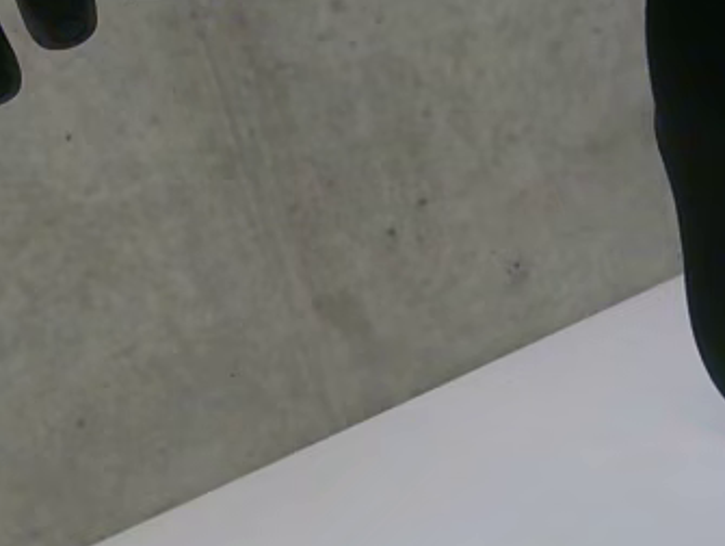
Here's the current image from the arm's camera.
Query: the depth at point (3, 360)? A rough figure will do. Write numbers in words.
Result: Sixty-five centimetres
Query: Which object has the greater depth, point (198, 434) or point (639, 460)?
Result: Point (198, 434)
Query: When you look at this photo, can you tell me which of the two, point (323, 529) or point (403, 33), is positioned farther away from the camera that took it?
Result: Point (403, 33)
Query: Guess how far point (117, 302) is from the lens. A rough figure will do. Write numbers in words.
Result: Sixty-eight centimetres
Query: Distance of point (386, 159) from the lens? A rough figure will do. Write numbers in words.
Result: Seventy-five centimetres
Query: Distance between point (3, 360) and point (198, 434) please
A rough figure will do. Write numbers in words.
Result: Seventeen centimetres
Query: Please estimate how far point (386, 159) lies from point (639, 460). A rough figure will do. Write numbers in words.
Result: Thirty-three centimetres
